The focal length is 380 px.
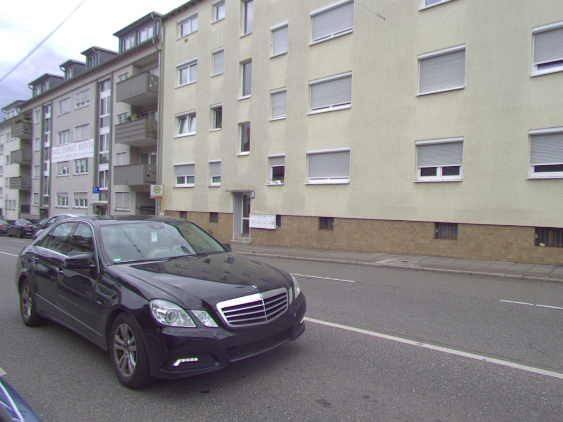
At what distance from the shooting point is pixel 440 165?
40.6 ft

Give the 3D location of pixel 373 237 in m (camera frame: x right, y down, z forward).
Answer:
(3.44, 0.96, 13.98)

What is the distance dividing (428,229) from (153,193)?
16328 mm

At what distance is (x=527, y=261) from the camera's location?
34.3 feet

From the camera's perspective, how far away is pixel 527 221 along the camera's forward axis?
10.5 metres

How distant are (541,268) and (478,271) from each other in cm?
179

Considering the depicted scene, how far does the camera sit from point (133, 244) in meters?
5.74

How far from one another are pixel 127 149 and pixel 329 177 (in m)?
17.6

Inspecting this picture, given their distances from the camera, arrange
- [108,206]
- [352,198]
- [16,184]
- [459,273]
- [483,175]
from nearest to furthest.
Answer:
[459,273], [483,175], [352,198], [108,206], [16,184]

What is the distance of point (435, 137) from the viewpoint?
12337 millimetres

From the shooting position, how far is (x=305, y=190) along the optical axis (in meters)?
16.2

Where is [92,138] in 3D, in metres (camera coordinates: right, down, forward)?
(-14.98, -5.62, 31.50)

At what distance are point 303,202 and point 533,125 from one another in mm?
8807

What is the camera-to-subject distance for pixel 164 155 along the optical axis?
24.0 m

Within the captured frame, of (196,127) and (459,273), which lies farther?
(196,127)

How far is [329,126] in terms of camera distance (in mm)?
15347

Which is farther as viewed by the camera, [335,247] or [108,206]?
[108,206]

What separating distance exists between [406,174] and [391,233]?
7.00 feet

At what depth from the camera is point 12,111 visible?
161ft

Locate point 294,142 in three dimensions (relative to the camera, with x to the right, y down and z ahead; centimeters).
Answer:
(59, -294, 1667)

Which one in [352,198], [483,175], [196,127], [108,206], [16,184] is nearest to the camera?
[483,175]

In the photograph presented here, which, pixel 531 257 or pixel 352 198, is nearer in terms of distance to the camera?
pixel 531 257

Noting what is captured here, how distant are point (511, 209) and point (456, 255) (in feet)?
7.10
